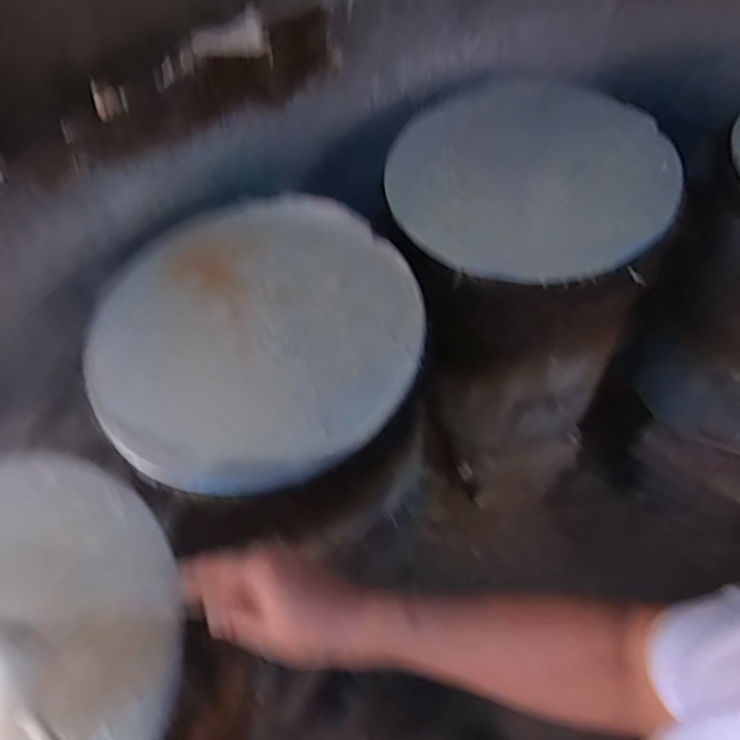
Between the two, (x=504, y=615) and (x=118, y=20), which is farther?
(x=118, y=20)

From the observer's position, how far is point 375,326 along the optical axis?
0.637 meters

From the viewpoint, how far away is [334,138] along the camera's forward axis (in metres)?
0.935

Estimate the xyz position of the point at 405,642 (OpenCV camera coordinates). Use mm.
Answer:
(24, 188, 388)

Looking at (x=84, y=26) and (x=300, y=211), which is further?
(x=84, y=26)

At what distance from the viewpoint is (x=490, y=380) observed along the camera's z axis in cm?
85.3

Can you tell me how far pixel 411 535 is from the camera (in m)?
1.335

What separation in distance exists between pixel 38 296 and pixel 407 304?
48.6 centimetres

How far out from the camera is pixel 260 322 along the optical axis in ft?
2.124

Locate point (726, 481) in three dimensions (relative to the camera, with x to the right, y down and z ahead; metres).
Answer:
(0.642, 0.201, 1.015)

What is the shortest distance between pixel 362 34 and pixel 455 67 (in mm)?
187

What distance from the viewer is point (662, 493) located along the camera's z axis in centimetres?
124.8

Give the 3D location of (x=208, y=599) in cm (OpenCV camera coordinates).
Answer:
(-12.1, 17.3, 42.4)

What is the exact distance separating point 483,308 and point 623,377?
1.428 ft

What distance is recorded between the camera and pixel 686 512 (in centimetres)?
124.7

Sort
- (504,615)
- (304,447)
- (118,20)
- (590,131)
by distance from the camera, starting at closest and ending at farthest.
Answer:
1. (504,615)
2. (304,447)
3. (590,131)
4. (118,20)

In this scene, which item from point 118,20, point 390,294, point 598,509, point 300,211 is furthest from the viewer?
point 598,509

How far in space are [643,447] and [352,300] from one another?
824 millimetres

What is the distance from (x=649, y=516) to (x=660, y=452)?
23.5cm

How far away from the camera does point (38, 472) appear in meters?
0.579

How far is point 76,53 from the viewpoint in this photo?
1056 millimetres

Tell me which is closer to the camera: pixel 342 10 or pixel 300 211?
pixel 300 211

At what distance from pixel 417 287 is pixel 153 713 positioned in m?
0.482
